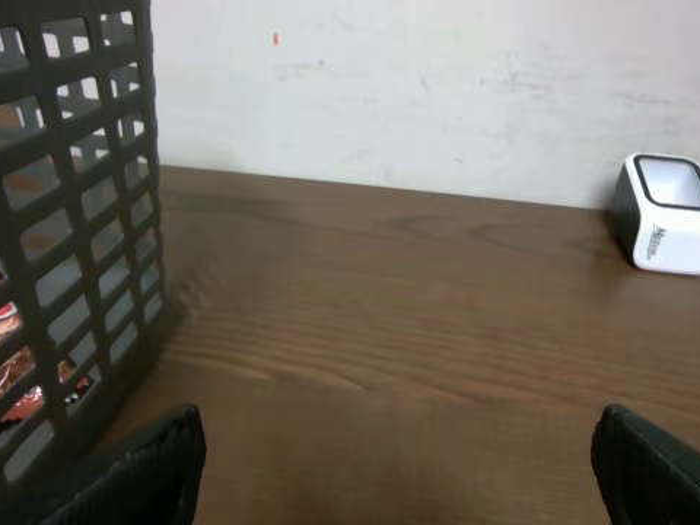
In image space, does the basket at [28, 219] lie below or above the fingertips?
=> Above
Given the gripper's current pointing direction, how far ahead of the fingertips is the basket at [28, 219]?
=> About 9.2 cm
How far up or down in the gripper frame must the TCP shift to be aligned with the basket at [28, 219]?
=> 1.0 cm up
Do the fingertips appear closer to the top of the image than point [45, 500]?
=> Yes
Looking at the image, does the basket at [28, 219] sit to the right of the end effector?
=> No
